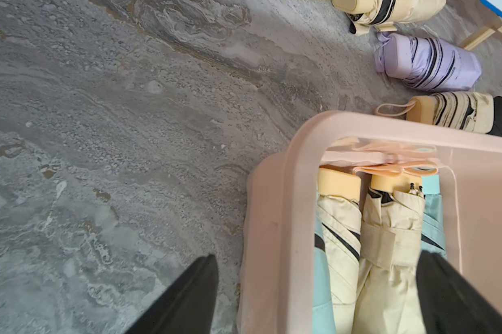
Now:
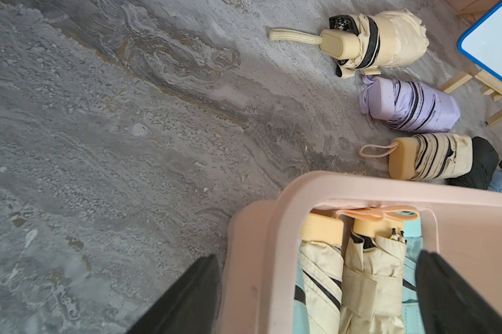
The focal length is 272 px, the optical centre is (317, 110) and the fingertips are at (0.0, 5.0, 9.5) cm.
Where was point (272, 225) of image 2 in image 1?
[290, 162]
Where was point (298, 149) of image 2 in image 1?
[313, 108]
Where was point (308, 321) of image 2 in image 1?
[328, 269]
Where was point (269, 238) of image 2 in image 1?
[287, 175]
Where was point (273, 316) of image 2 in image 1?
[295, 245]
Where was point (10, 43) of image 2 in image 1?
[22, 1]
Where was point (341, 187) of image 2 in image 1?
[356, 126]
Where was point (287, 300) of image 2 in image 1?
[307, 233]
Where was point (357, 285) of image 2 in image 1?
[375, 238]
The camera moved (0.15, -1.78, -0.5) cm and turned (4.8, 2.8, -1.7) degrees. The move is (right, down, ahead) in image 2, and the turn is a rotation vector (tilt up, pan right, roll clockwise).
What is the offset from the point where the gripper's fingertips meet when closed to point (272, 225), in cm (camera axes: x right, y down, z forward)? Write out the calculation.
In image 1: (290, 162)
Lens distortion: small, but non-square pixels can throw off triangulation
Estimated depth ≈ 12.1 cm
Right of the camera ≈ -2.0 cm
Down from the camera ≈ 4.8 cm
From the fingertips = (right, down, depth) - fingertips = (-2.0, 4.8, 12.1) - (0.0, 5.0, 9.5) = (-2.0, -0.2, 2.6) cm
Between the fingers? no
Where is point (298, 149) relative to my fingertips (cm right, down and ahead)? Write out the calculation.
In image 1: (313, 108)
Lens distortion: small, but non-square pixels can throw off triangulation
Estimated depth ≈ 29.3 cm
Right of the camera ≈ -2.1 cm
Down from the camera ≈ 4.0 cm
From the fingertips = (right, down, depth) - fingertips = (-2.1, 4.0, 29.3) - (0.0, 5.0, 9.5) = (-2.1, -1.0, 19.8) cm
Between the fingers? no
